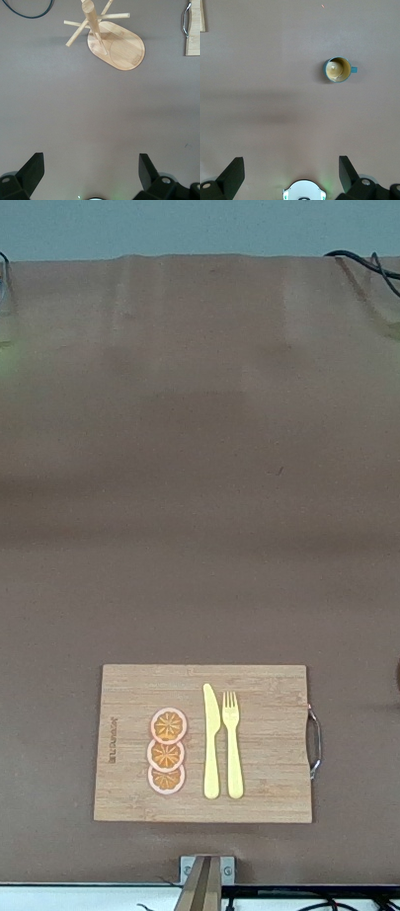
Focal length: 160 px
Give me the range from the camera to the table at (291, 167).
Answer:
That's 69.5 cm.
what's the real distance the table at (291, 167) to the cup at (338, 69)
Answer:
My estimate is 45.1 cm.
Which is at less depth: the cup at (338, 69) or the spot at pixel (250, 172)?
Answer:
The cup at (338, 69) is closer.
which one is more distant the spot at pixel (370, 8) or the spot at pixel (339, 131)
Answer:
Farther: the spot at pixel (339, 131)
